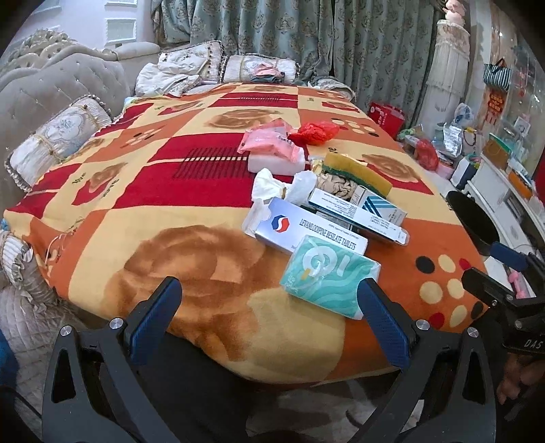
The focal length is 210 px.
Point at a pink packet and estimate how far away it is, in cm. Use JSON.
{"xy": [269, 141], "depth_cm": 29.7}
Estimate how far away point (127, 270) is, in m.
0.186
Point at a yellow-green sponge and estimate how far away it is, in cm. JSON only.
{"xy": [358, 172], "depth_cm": 25.7}
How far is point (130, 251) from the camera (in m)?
0.205
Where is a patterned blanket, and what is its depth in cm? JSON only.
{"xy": [191, 191], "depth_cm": 28.7}
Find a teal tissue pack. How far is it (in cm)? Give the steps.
Pixel: (329, 274)
Endpoints: (318, 306), (343, 246)
Apparent size = √((343 − 318)² + (306 − 246)²) = 65 px
Real size ≈ 5.4 cm
Depth = focal length × real size ÷ apparent size = 210 × 5.4 ÷ 65 = 17.4 cm
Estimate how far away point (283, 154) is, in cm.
29.3
